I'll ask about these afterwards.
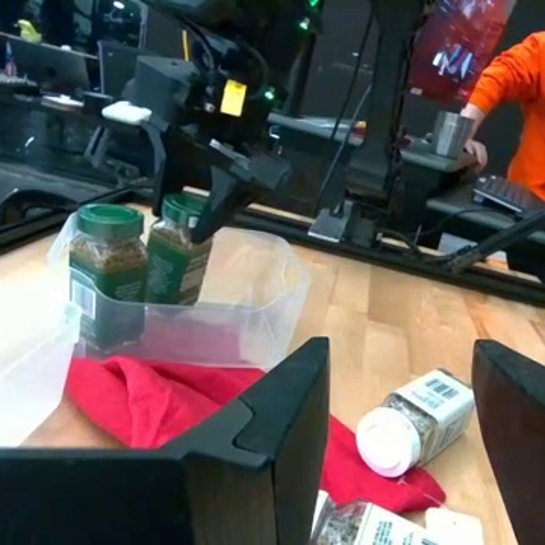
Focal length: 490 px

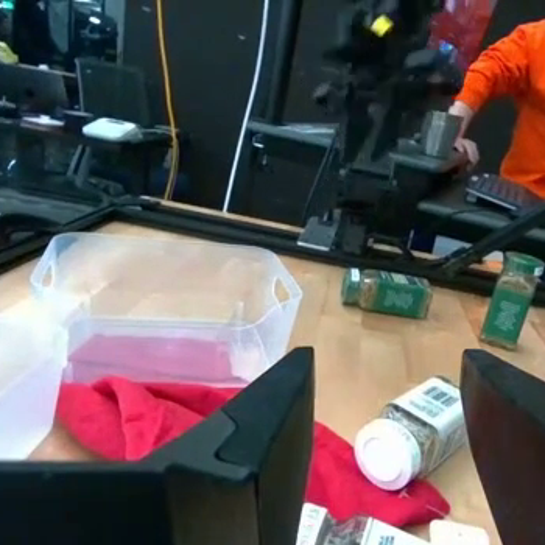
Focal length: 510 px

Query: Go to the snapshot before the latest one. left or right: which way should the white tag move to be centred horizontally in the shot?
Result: left
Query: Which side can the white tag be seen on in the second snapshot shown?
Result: right
